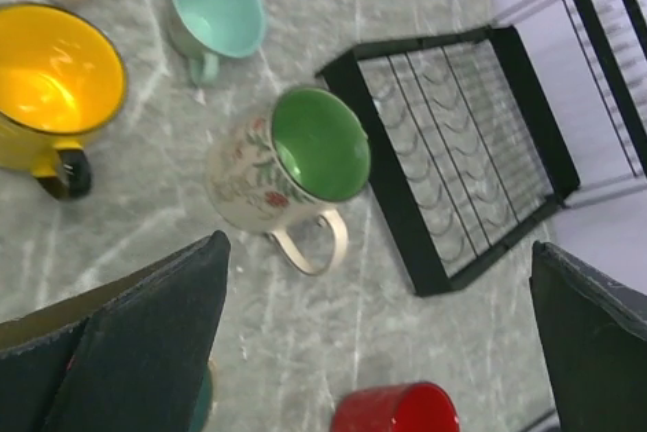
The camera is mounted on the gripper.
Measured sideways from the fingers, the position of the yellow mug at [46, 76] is 251mm to the left.
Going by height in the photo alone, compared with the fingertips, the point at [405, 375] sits lower.
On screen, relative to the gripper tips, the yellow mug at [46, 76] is higher.
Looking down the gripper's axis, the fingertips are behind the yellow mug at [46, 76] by 220mm.
